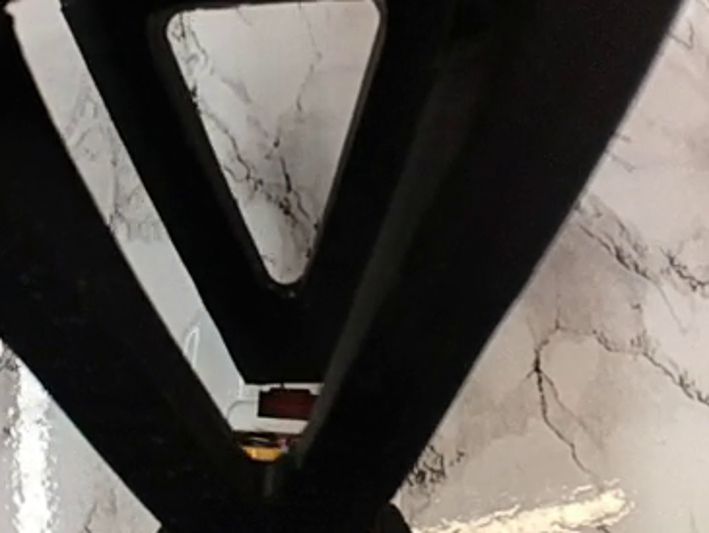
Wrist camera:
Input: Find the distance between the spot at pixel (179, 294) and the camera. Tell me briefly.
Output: The depth of the spot at pixel (179, 294) is 159 mm.
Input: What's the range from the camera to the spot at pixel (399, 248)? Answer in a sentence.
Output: From the lens, the spot at pixel (399, 248) is about 46 mm away.
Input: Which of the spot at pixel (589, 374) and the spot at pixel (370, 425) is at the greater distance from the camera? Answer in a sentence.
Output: As for the spot at pixel (589, 374) and the spot at pixel (370, 425), the farther away is the spot at pixel (589, 374).
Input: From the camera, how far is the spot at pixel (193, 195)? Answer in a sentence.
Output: The spot at pixel (193, 195) appears at a camera distance of 97 mm.
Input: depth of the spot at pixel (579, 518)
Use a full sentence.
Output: The camera's distance to the spot at pixel (579, 518) comes out to 152 mm.
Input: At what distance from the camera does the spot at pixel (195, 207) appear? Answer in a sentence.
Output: In this image, the depth of the spot at pixel (195, 207) is roughly 98 mm.
